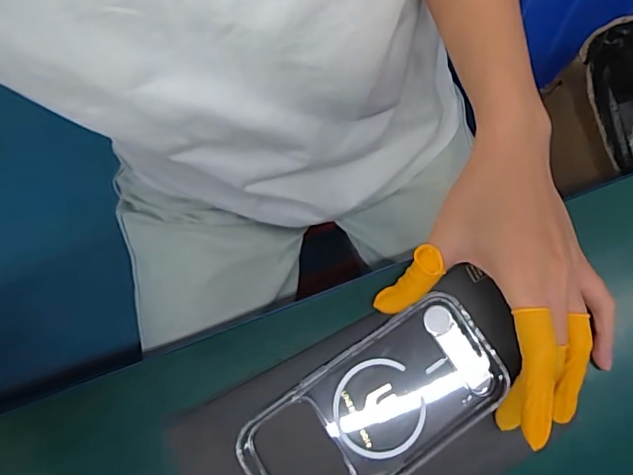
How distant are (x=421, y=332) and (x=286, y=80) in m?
0.194

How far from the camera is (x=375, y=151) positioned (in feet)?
1.553

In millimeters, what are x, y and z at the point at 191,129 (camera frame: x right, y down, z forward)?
(-86, -77, 372)

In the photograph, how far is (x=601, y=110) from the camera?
1.643 ft

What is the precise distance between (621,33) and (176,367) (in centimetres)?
54.5

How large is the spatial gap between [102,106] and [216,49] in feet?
0.270

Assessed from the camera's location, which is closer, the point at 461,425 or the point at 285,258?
the point at 461,425

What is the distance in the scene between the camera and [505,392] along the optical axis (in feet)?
0.935

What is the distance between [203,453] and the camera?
1.063ft

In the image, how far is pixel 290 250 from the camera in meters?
0.574

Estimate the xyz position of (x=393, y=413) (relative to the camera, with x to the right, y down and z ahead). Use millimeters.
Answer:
(48, 105, 305)

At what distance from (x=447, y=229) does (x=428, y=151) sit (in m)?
0.225

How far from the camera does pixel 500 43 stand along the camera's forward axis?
0.303 meters

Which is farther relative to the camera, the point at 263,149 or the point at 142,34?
the point at 263,149

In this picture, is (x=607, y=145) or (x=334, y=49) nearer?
(x=334, y=49)

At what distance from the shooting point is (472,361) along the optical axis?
11.90 inches

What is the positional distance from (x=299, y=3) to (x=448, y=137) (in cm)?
26.2

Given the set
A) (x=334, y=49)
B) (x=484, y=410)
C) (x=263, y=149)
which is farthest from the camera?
(x=263, y=149)

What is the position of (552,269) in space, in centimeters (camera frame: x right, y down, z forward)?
(12.9, 1.8, 25.9)

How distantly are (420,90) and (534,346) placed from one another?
0.951 ft

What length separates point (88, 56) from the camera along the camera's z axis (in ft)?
0.987

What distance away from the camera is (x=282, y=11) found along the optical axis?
11.39 inches

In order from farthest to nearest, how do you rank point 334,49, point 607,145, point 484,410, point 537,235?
1. point 607,145
2. point 334,49
3. point 484,410
4. point 537,235
